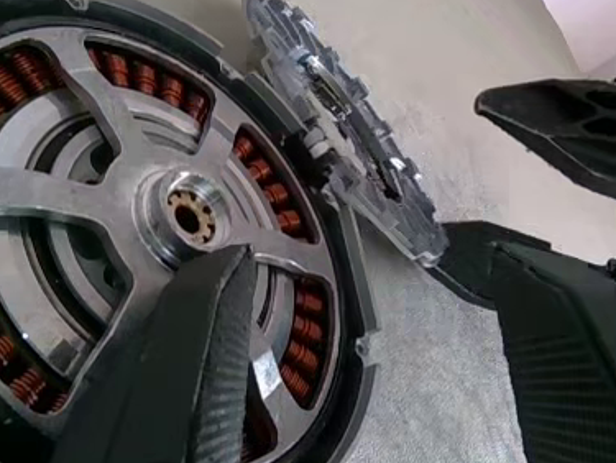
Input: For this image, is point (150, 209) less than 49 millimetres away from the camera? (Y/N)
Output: N
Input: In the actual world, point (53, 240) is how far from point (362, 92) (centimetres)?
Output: It's about 9.6 centimetres.
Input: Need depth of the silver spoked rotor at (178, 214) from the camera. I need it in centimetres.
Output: 11.7 centimetres.
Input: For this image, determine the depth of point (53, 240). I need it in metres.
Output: Estimated at 0.099 metres.
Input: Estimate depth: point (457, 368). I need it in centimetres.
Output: About 20.1 centimetres from the camera.
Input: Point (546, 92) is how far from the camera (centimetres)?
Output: About 15.6 centimetres from the camera.
